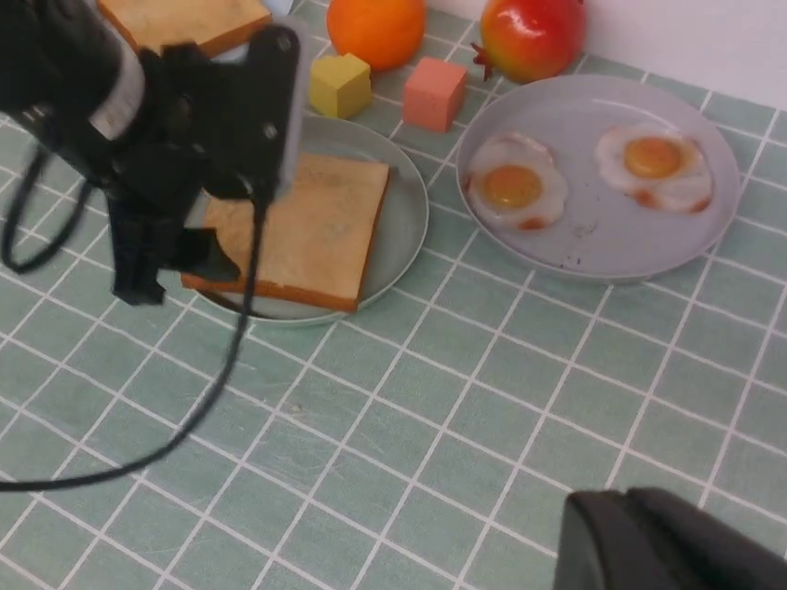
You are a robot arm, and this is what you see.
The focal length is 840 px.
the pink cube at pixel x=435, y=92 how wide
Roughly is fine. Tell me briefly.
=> The pink cube at pixel x=435, y=92 measures 48 millimeters across.
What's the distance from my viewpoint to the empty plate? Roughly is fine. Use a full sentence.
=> Judging by eye, the empty plate is 594 millimeters from the camera.
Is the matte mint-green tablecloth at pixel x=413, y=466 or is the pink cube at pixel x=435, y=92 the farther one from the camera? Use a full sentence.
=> Looking at the matte mint-green tablecloth and the pink cube at pixel x=435, y=92, the one further back is the pink cube.
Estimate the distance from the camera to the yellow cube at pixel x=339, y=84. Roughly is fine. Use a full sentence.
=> The distance from the camera to the yellow cube at pixel x=339, y=84 is 628 millimeters.
